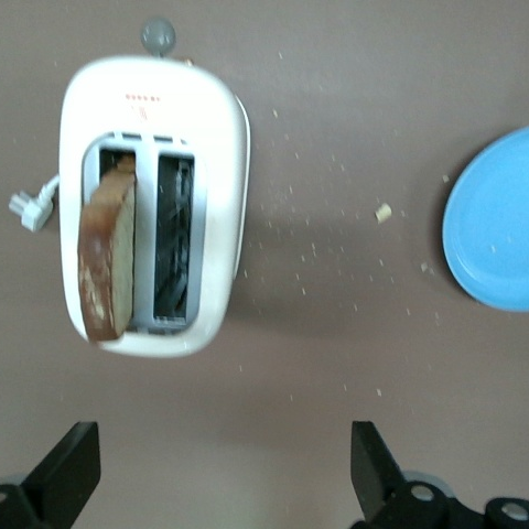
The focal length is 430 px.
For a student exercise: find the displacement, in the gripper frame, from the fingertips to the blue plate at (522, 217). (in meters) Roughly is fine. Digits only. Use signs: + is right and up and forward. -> [0.30, 0.09, 0.31]
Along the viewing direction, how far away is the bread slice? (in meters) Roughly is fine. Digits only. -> 0.25
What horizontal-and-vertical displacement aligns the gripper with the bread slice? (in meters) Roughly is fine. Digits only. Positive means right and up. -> [-0.07, 0.08]
